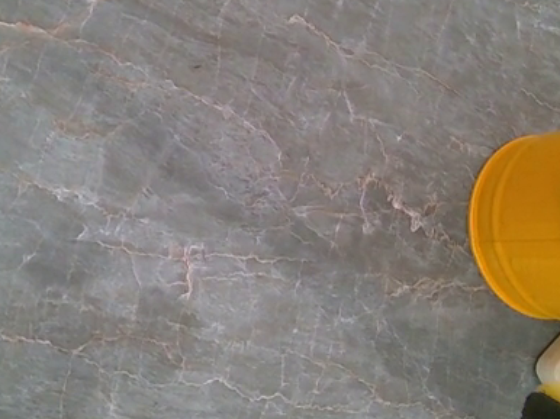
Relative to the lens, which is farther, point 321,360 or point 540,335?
point 540,335

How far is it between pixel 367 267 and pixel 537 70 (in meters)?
0.14

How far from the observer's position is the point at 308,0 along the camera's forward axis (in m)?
0.26

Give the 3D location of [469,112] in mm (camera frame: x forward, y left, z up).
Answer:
(290, -94, 48)

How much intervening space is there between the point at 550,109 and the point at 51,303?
0.26m

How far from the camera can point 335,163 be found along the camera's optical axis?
26.2 cm

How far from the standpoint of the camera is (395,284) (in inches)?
10.54

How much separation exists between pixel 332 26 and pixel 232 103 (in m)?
0.06

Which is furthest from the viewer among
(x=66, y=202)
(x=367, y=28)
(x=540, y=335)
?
(x=540, y=335)

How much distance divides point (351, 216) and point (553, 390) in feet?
0.58

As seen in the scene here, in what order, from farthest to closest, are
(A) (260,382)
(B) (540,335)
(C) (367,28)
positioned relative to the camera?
(B) (540,335)
(C) (367,28)
(A) (260,382)

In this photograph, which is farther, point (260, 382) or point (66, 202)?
point (260, 382)

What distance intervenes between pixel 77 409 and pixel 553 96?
277 mm

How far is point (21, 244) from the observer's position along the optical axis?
212 mm

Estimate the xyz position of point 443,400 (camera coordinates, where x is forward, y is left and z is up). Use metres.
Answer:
(0.272, -0.075, -0.089)

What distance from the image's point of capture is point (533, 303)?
0.27 m

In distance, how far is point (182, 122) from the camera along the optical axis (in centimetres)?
23.8

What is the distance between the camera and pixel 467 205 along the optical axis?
28.5cm

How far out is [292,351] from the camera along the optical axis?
0.812 feet

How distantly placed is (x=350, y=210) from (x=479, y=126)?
85 millimetres

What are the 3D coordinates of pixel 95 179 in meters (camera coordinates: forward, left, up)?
(0.224, 0.074, 0.012)

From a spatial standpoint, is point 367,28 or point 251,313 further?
point 367,28

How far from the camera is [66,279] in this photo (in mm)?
217
